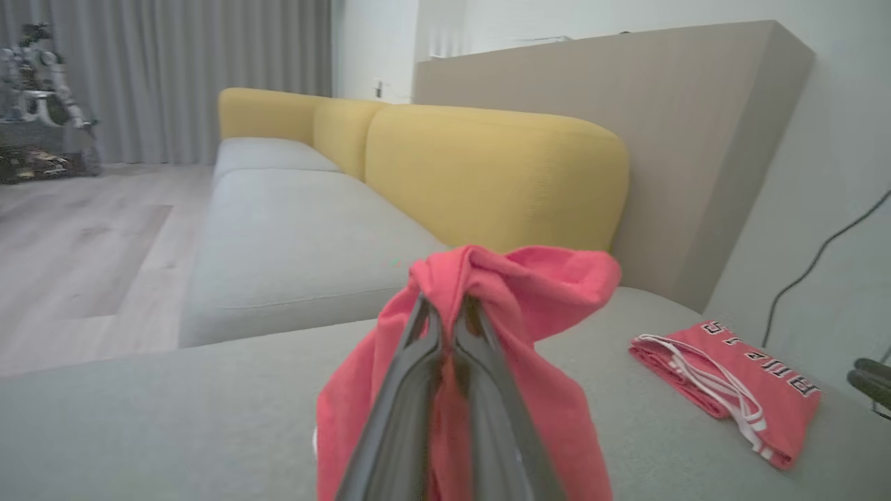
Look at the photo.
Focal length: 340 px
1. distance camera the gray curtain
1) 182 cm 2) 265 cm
2) 265 cm
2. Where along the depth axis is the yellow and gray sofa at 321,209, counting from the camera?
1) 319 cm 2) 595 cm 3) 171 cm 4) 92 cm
4) 92 cm
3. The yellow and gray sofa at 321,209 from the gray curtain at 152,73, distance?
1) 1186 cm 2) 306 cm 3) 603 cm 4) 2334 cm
2) 306 cm
